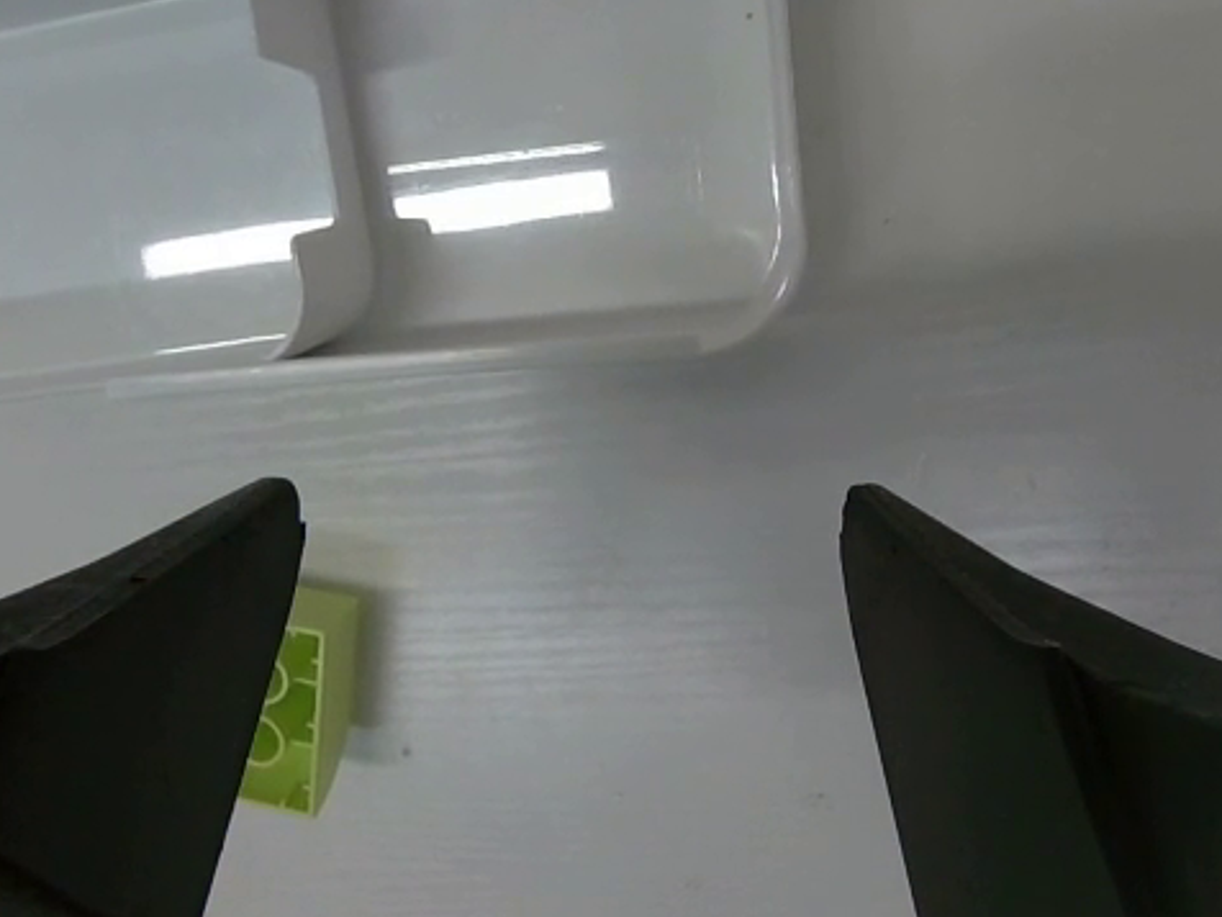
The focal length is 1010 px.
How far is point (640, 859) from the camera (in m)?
0.24
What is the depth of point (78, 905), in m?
0.09
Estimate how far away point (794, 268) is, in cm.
20.9
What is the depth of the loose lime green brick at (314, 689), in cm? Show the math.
Real size ≈ 5.2 cm
Edges: (280, 810), (343, 590)
Size in the image = √((343 - 280)² + (810 - 590)²) = 229 px
Depth = focal length × real size / size in the image = 1010 × 5.2 / 229 = 22.9 cm
